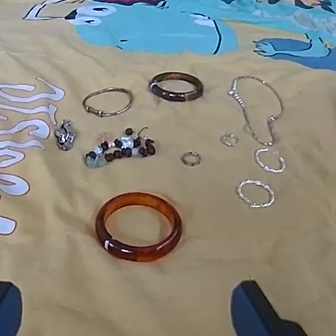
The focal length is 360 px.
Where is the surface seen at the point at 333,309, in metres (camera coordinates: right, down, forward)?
(0.144, 0.117, 0.271)

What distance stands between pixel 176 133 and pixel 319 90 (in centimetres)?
27.4

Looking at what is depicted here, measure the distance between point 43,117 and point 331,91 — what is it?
444 millimetres

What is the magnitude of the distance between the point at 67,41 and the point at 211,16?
13.38 inches

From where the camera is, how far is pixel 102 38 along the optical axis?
639mm

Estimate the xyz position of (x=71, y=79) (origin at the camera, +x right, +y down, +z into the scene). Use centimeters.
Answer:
(-14.2, -13.4, 51.9)

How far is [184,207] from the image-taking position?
34.3cm

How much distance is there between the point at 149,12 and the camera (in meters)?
0.766

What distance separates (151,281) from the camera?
27.5cm

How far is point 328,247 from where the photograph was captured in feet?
1.058

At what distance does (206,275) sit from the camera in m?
0.285

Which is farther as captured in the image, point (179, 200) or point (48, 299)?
point (179, 200)

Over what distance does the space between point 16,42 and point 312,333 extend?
0.649 m

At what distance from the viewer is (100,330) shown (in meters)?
0.240

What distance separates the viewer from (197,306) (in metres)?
0.262

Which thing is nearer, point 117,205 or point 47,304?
point 47,304

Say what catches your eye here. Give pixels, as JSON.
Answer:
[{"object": "chain necklace", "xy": [256, 111]}, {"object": "amber bangle", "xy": [138, 226]}, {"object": "thin gold bangle", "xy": [107, 101]}, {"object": "dark bangle", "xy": [177, 86]}, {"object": "beaded bracelet", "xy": [121, 151]}]

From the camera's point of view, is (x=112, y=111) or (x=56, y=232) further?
(x=112, y=111)
